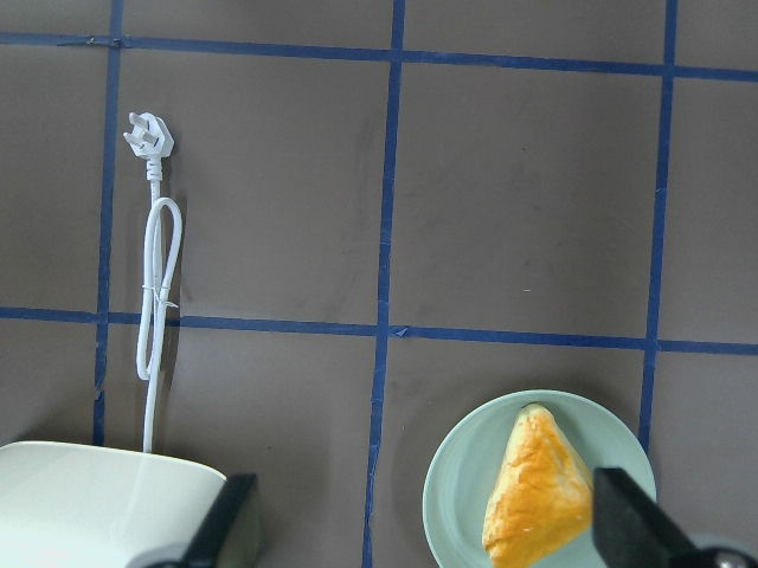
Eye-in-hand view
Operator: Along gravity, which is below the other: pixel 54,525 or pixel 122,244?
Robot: Pixel 122,244.
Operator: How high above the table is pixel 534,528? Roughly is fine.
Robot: 0.05m.
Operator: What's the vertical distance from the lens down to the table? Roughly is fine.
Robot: 0.48m.
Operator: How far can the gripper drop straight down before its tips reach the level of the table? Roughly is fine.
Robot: 0.32m.
